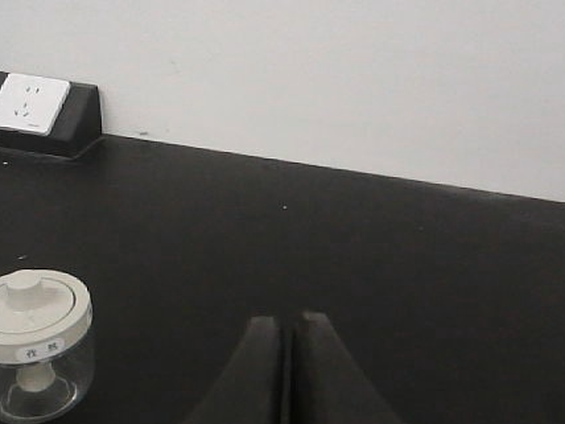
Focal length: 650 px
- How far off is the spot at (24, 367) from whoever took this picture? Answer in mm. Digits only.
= 413
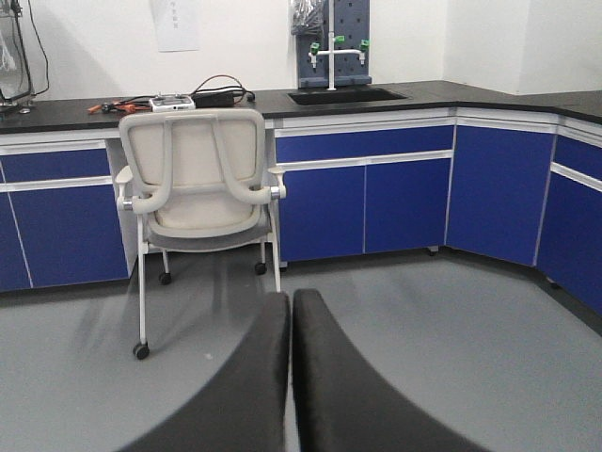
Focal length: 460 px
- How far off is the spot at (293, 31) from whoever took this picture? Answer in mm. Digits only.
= 2332
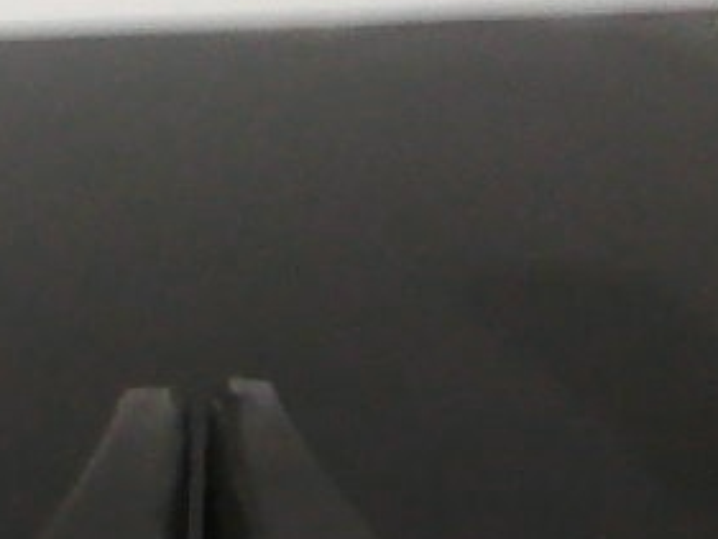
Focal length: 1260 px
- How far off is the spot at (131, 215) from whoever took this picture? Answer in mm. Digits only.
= 574
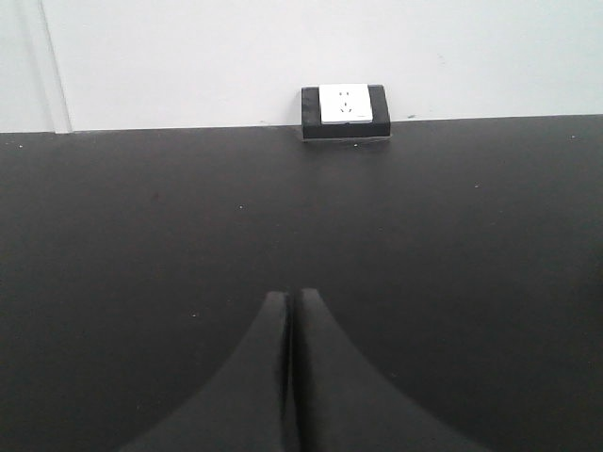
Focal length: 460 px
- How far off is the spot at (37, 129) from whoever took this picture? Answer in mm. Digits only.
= 835
